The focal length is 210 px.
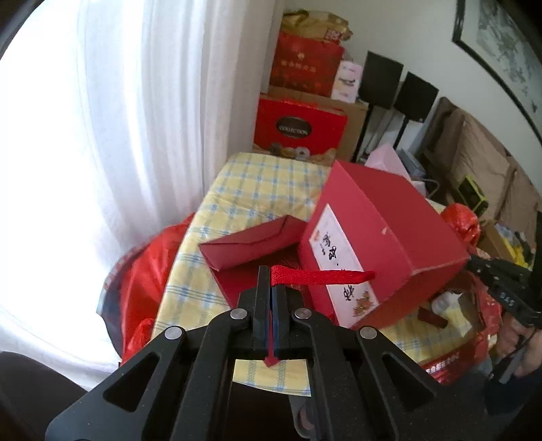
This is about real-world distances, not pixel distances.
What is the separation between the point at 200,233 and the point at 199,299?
0.095m

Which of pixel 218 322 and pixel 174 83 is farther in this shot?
pixel 174 83

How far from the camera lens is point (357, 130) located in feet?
2.257

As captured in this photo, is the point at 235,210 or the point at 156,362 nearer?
the point at 156,362

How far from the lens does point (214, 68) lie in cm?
28.0

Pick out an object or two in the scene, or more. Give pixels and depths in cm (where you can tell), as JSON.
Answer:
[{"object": "red folded lid", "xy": [250, 244]}, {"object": "red gift box", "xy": [390, 244]}, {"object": "yellow checked table", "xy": [258, 183], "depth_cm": 36.3}]

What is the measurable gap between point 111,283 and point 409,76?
4.236 feet

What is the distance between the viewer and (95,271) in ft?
0.981

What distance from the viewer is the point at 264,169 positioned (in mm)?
397

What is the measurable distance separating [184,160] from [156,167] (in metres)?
0.058

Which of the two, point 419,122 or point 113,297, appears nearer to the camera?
point 113,297

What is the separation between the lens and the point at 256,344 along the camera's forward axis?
0.066 metres

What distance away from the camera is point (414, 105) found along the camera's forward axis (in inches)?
27.66

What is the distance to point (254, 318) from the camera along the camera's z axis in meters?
0.078

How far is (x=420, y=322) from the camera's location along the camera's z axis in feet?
0.666

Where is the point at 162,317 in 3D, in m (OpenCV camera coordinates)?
(-0.117, 0.108, 0.187)

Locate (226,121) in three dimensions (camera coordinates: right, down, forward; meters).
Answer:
(-0.085, -0.189, 0.373)

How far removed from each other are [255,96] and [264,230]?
0.387 meters
